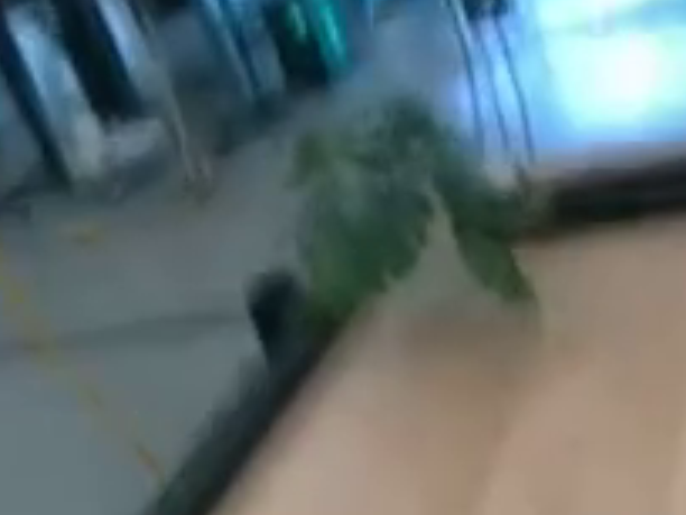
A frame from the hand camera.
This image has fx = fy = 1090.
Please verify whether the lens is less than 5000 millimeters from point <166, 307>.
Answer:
yes
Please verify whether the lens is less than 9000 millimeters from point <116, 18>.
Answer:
yes
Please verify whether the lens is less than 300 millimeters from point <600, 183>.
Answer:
no
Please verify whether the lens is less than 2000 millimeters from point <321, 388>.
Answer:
yes
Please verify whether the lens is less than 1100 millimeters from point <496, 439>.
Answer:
yes
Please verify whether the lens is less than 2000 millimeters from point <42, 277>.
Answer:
no
